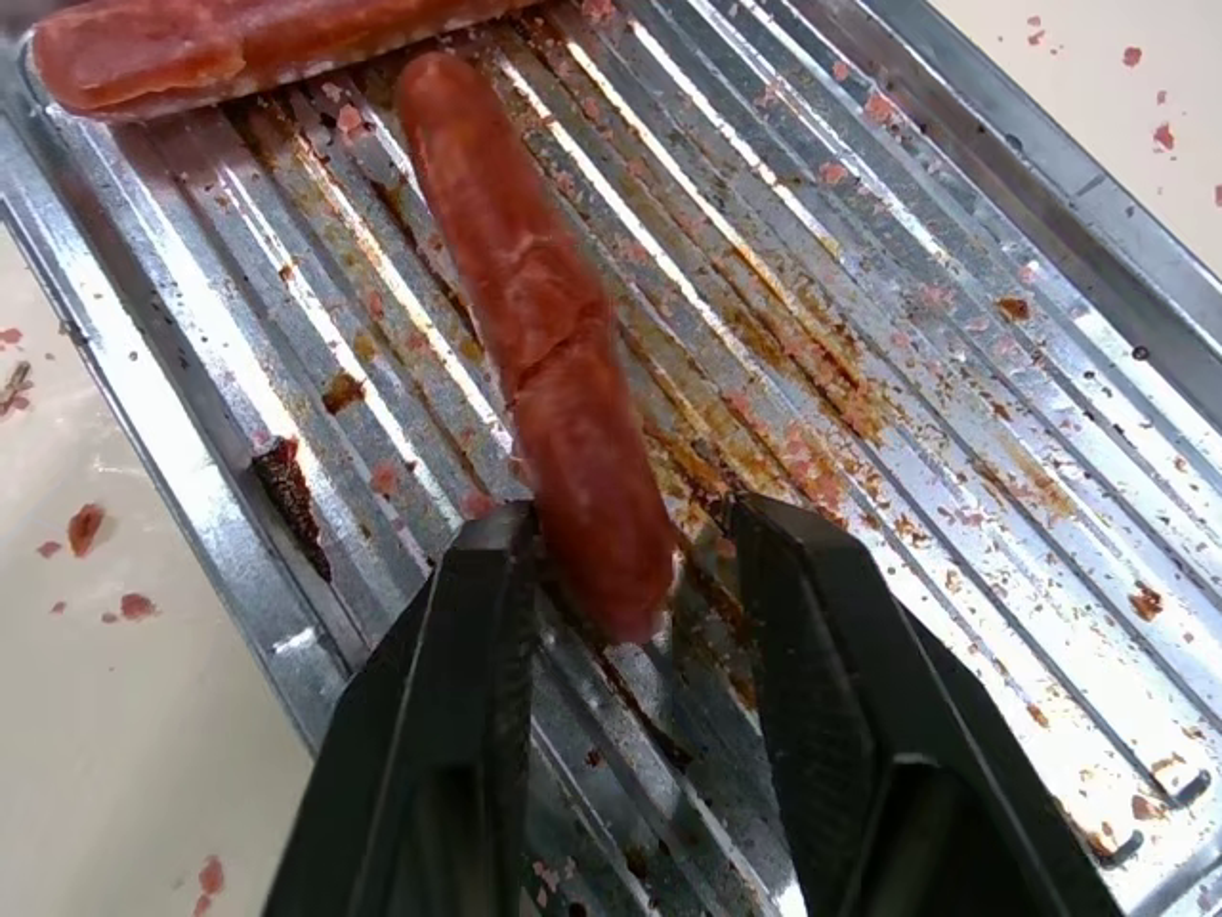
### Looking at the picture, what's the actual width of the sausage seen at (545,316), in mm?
Best guess: 17 mm.

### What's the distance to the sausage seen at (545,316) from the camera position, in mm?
I'd say 101 mm.

